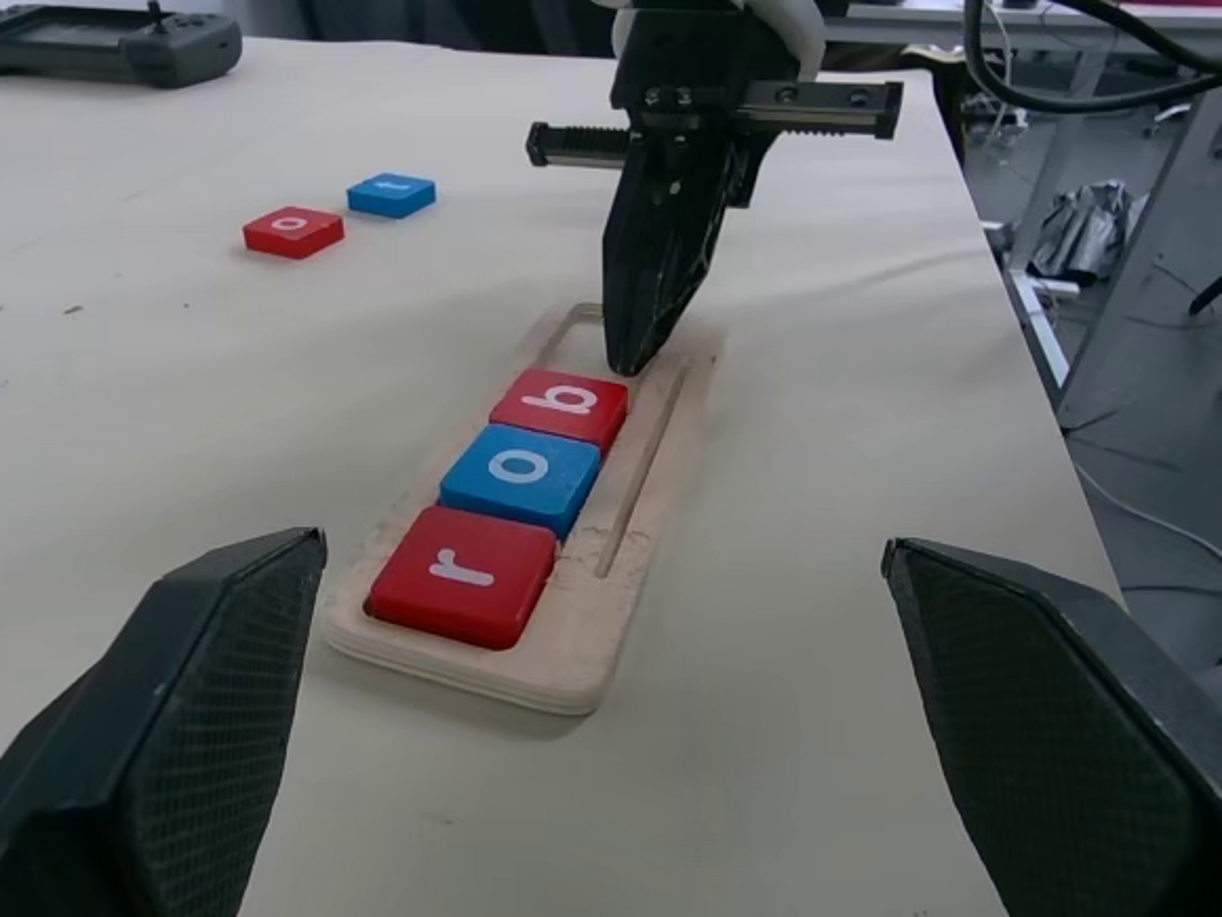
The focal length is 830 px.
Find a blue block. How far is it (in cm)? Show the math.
Pixel: (521, 475)
Opposite edges: (459, 458), (587, 494)
Span in the image = sqrt((587 - 459)^2 + (494 - 458)^2) = 133 px
True span ≈ 3.2 cm
Depth = focal length * true span / span in the image = 830 * 3.2 / 133 = 20.0 cm
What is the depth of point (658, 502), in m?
0.193
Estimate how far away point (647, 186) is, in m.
0.237
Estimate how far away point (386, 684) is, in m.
0.160
